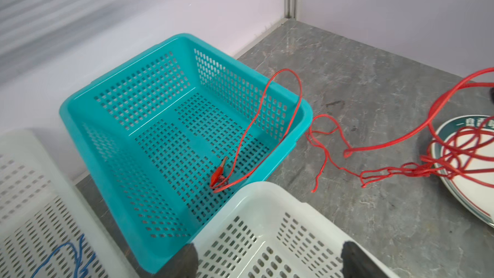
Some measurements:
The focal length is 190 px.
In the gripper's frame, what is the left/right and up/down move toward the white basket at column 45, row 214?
Go 37.9 centimetres to the left and 15.3 centimetres down.

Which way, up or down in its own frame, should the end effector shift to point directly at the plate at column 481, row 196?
To aim directly at the plate at column 481, row 196, the end effector must shift, in its own frame, down.

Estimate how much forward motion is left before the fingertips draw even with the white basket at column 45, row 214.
About 18.3 centimetres, forward only.

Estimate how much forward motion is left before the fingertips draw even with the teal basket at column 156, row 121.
About 33.5 centimetres, forward only.

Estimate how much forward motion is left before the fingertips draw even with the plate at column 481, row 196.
About 15.4 centimetres, forward only.

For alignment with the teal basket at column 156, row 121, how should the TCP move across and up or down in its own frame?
In gripper coordinates, pointing the fingers straight at the teal basket at column 156, row 121 calls for a shift of 23.8 centimetres to the left and 4.7 centimetres down.

